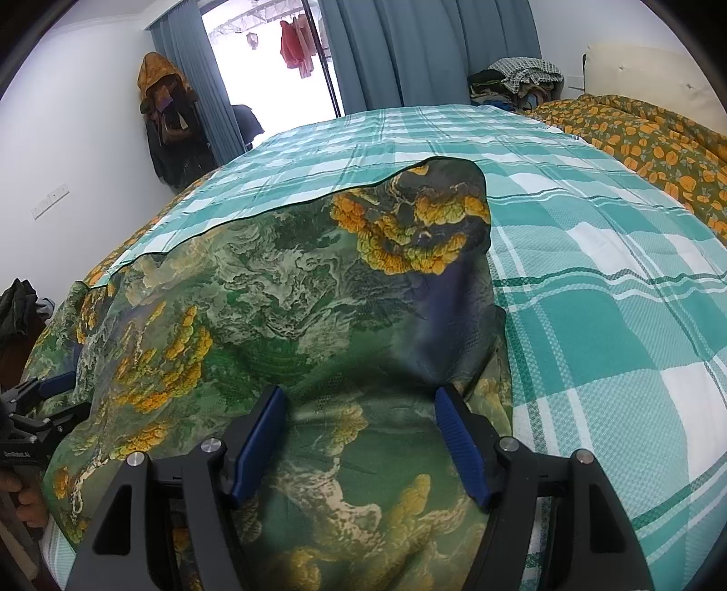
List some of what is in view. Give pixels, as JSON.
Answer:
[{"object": "checked sheet", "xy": [614, 318]}]

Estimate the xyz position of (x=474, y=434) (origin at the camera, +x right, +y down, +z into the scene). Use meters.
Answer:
(0.036, 0.038, 0.076)

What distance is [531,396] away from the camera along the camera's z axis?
11.4 centimetres

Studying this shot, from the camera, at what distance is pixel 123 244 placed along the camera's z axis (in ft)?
1.950

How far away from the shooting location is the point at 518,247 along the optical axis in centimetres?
20.6

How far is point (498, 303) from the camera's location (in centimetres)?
16.8

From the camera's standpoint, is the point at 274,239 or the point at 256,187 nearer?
the point at 274,239

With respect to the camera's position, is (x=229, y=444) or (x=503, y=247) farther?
(x=503, y=247)

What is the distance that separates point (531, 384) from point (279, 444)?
0.124 meters

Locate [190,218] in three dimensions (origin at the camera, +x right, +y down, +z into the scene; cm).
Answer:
(-36.4, -20.5, 49.5)

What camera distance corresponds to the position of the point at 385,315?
128mm

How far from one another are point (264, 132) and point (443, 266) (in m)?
3.002

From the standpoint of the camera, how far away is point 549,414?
0.105m

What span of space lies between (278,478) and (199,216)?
0.563 meters

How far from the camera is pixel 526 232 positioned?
0.220 metres

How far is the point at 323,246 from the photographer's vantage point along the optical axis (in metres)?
0.151

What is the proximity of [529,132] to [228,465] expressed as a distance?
93.9 centimetres

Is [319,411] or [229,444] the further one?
[319,411]
